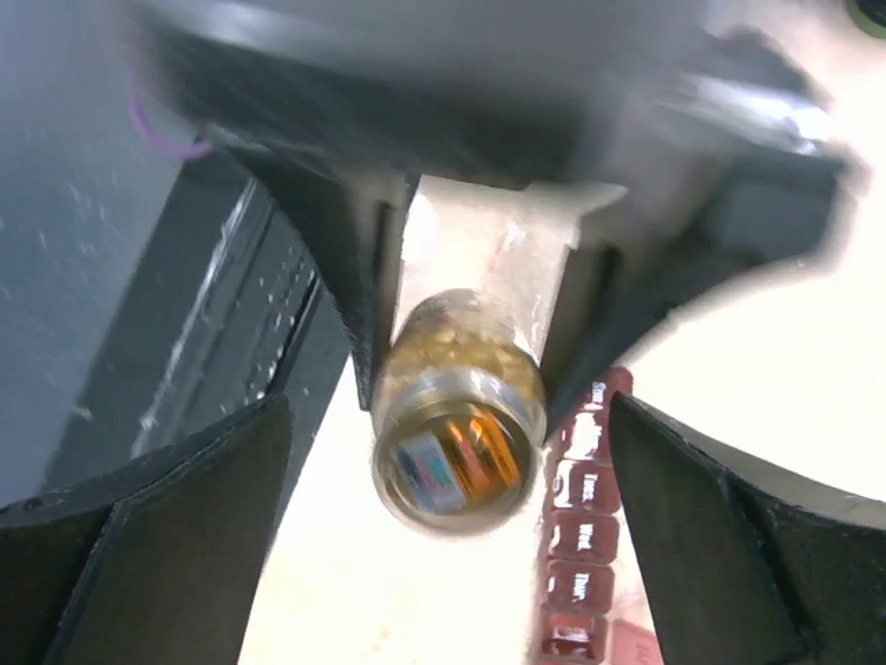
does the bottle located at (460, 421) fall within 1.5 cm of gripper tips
No
